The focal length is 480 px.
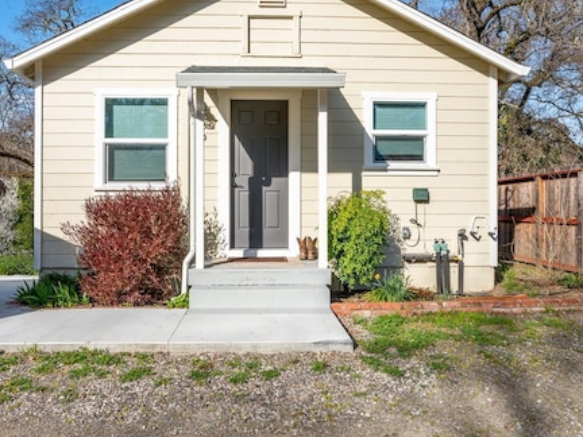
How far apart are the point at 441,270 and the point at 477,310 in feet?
3.75

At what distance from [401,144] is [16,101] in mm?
16967

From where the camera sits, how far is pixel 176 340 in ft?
14.8

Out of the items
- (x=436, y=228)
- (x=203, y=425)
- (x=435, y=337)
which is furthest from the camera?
(x=436, y=228)

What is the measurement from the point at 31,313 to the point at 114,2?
56.8 ft

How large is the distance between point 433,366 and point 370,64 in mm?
4519

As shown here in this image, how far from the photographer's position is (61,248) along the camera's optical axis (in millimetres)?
6620

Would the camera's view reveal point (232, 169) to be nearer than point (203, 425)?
No

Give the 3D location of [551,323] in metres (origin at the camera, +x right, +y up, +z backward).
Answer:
(2.84, -1.14, -5.41)

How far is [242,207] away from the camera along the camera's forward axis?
275 inches

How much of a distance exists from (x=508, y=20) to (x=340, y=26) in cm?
1061

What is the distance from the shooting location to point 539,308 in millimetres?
5891

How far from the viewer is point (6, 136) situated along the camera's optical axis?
1657 cm

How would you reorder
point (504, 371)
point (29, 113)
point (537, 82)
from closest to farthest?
point (504, 371), point (537, 82), point (29, 113)

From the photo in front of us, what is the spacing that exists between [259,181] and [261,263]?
51.8 inches

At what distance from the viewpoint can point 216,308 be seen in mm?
5795

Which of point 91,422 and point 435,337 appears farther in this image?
point 435,337

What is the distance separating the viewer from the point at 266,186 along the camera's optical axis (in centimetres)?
704

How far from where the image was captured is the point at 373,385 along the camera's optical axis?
12.5ft

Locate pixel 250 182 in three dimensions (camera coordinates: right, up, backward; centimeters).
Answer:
(-61, 53, -701)

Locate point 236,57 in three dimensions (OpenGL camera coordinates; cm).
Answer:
(-80, 233, -687)

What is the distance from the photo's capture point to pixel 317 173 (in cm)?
690

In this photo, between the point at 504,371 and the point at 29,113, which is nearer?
the point at 504,371
